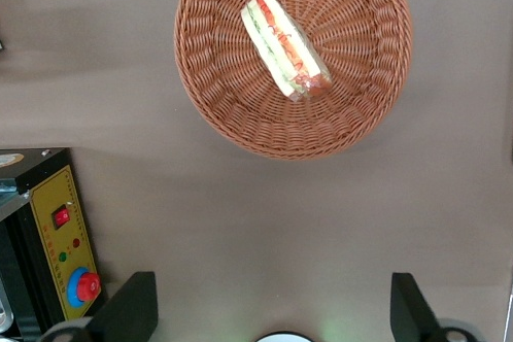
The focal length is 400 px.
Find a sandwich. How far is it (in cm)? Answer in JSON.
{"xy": [283, 47], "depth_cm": 45.0}
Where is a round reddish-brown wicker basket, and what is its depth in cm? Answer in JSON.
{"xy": [211, 94], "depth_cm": 53.4}
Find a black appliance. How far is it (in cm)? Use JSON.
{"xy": [36, 238], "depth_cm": 52.0}
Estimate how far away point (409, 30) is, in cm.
48.0
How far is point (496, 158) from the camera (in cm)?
59.7
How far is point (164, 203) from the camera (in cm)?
63.0
